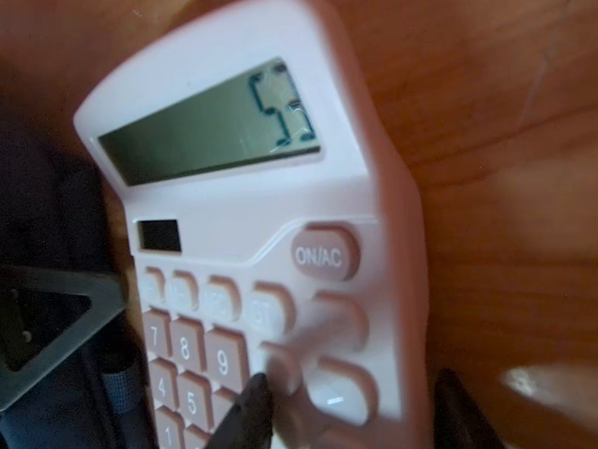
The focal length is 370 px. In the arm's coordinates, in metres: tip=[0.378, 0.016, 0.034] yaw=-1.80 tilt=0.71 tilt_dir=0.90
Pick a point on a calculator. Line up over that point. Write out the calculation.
Calculator: pixel (249, 212)
Spot straight below the gripper: (349, 389)
Offset right in the image ≈ -0.022 m
Offset up in the image ≈ 0.042 m
Image right, in the arm's axes = (cos(yaw), sin(yaw)) = (cos(-1.80), sin(-1.80)) = (-0.227, -0.974)
Image up, in the arm's axes = (-sin(yaw), cos(yaw)) = (0.974, -0.227)
Move = offset right · image right + offset up · image up = -0.022 · (-0.227, -0.974) + 0.042 · (0.974, -0.227) = (0.046, 0.012) m
New position = tip + move = (0.378, 0.016) + (0.046, 0.012) = (0.424, 0.028) m
Distance to move = √(0.046² + 0.012²) = 0.048 m
Already lined up (within 0.02 m)? 0.048 ≥ 0.02, so no
